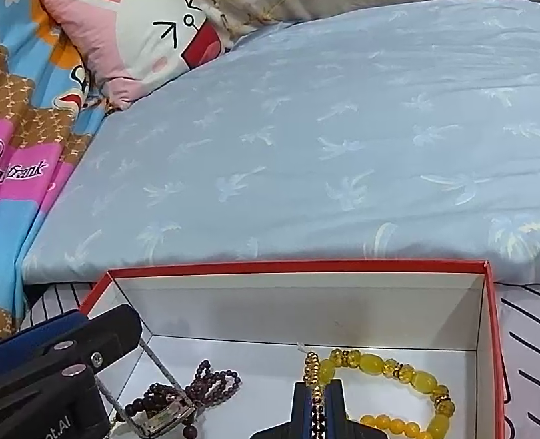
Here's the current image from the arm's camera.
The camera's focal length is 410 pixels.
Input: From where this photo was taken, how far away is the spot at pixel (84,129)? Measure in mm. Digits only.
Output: 664
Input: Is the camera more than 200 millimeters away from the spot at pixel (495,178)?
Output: Yes.
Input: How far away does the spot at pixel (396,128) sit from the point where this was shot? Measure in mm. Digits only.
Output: 367
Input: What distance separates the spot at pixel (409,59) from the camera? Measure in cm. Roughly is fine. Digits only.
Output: 55
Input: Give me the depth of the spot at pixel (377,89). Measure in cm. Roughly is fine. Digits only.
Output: 47
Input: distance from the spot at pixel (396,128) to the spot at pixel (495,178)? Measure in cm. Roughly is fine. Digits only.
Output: 12
